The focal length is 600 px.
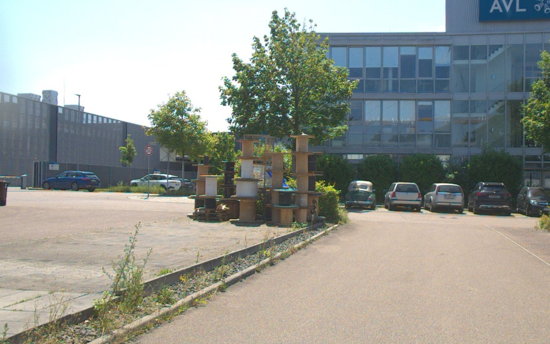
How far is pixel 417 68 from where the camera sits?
4132 cm

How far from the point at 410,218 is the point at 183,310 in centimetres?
1992

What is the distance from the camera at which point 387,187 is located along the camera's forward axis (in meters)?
37.8

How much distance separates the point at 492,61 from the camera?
4206 cm

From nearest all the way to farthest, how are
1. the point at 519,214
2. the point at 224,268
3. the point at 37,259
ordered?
1. the point at 224,268
2. the point at 37,259
3. the point at 519,214

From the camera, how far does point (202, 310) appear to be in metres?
7.39

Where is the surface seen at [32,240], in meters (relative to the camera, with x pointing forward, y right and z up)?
(13.47, -5.33, -1.44)

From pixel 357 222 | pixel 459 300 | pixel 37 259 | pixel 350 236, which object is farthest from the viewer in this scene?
pixel 357 222

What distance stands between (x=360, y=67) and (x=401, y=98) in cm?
355

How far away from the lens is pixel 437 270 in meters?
10.7

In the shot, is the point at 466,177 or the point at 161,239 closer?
the point at 161,239

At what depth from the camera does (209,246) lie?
1275 cm

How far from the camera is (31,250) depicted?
1154cm

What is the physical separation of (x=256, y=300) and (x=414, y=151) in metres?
34.6

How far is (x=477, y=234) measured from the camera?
17.9 m

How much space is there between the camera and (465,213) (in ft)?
98.7

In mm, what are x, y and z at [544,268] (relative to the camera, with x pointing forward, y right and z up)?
(10881, 5013, -1709)

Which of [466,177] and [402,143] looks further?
[402,143]

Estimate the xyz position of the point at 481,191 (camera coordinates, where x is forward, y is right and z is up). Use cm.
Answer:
(3076, 1077, -95)

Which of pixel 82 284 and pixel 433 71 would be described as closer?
pixel 82 284

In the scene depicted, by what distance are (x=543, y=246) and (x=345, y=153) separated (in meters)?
27.2

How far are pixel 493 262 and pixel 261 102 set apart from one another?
71.1ft

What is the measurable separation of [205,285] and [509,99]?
36879 mm
